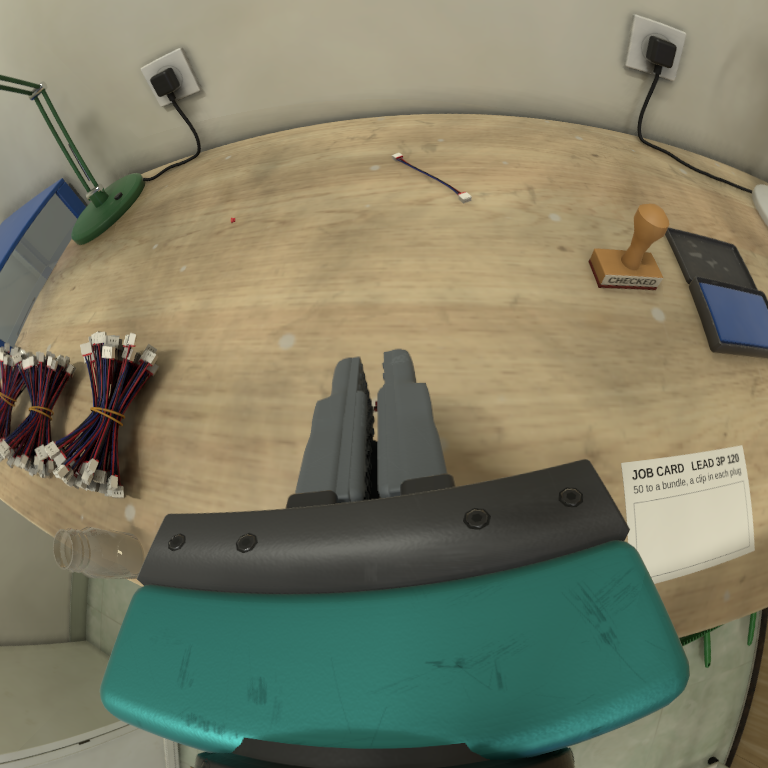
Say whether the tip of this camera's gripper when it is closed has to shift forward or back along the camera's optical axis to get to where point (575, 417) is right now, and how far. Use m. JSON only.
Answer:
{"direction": "forward", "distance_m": 0.065}

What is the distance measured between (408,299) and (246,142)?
42.9 cm

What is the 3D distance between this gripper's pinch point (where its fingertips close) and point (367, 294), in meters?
0.147

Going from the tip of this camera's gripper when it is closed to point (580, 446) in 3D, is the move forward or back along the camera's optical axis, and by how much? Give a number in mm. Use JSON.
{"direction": "forward", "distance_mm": 57}

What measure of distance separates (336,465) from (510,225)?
29.3cm

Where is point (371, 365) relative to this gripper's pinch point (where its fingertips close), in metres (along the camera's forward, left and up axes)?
(0.102, 0.006, 0.012)

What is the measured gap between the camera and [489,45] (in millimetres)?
306

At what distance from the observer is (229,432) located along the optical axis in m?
0.250

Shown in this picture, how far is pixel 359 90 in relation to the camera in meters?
0.394

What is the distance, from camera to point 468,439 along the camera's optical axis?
0.224 metres

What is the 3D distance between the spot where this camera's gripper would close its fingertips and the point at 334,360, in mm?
114

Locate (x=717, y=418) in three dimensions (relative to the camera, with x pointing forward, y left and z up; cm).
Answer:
(19.7, -25.9, -2.7)

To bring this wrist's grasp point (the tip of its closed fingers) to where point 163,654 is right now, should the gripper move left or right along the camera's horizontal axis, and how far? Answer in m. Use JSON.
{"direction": "left", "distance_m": 0.034}

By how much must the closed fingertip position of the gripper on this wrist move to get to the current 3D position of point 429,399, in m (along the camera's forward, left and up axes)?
(-0.043, -0.016, -0.005)

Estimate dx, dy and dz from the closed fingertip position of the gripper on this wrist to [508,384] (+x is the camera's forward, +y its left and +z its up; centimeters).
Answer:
(8.2, -8.7, -0.1)

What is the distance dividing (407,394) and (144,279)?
1.274ft

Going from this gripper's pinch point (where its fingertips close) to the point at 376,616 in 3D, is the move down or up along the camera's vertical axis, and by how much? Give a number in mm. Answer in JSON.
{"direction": "down", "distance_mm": 35}

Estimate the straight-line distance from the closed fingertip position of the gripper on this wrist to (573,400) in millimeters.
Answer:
149

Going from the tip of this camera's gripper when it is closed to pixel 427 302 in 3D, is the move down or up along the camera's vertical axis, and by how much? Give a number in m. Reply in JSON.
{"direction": "up", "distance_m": 0.062}

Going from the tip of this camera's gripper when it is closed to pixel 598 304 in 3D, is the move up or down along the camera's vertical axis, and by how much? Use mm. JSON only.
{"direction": "up", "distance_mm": 63}
